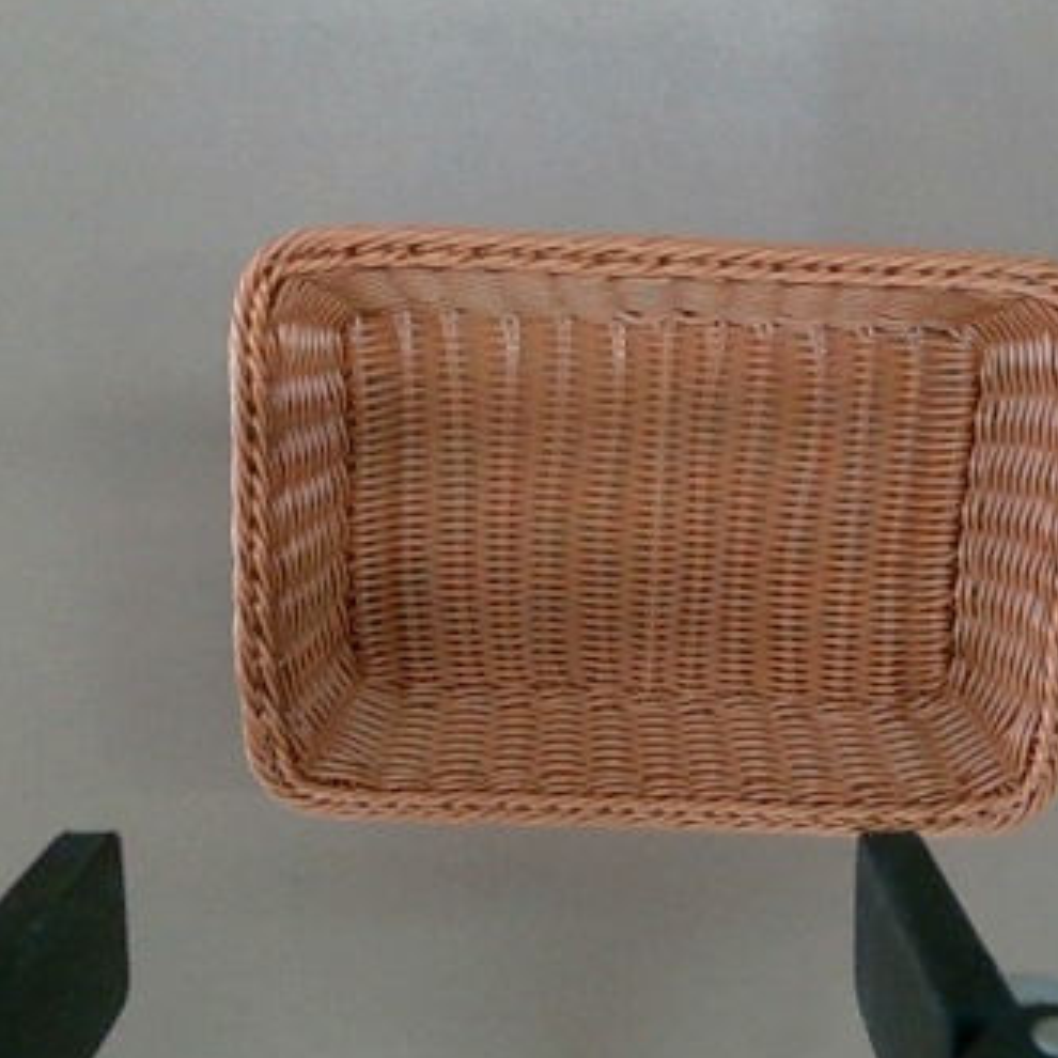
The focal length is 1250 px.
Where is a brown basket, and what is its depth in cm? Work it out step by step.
Location: (629, 527)
Edge pixels: (653, 821), (677, 241)
Span in the image = sqrt((677 - 653)**2 + (821 - 241)**2) = 580 px
Real span ~ 23.7 cm
Distance from the camera = focal length * real span / span in the image = 1250 * 23.7 / 580 = 51.1 cm
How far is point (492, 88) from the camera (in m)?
0.518
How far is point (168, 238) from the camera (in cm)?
52.7
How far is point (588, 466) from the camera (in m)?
0.539
